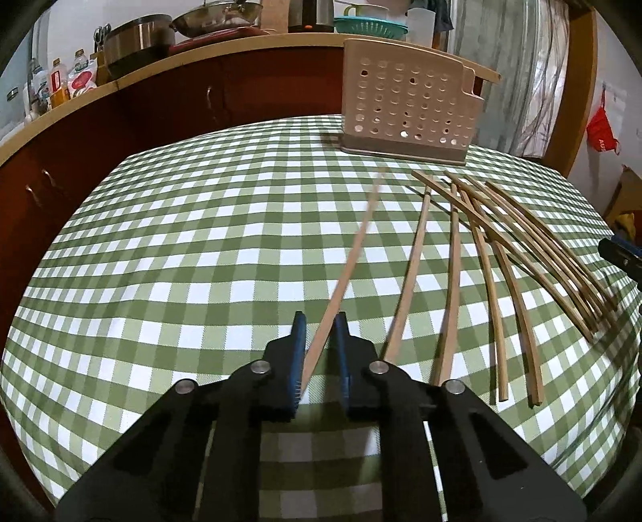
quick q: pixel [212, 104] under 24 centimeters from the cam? nope
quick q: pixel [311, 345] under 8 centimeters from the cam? nope
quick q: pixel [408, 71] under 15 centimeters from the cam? nope
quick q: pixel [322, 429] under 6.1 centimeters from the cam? nope
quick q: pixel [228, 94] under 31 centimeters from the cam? nope
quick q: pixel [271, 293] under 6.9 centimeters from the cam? nope
